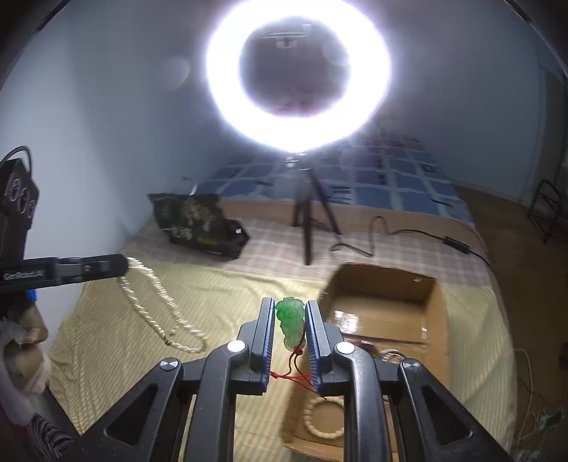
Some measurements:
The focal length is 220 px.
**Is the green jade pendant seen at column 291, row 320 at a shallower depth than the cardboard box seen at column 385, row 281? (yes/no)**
Yes.

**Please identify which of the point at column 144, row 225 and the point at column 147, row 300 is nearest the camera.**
The point at column 147, row 300.

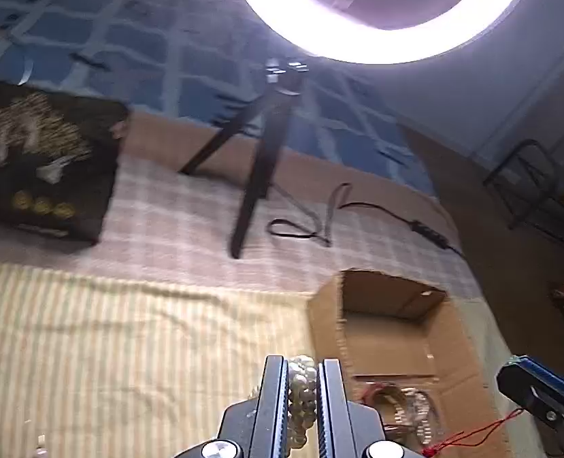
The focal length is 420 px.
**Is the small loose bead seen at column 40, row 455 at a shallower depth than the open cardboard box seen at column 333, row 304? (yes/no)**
Yes.

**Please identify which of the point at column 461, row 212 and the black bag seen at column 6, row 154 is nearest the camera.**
The black bag seen at column 6, row 154.

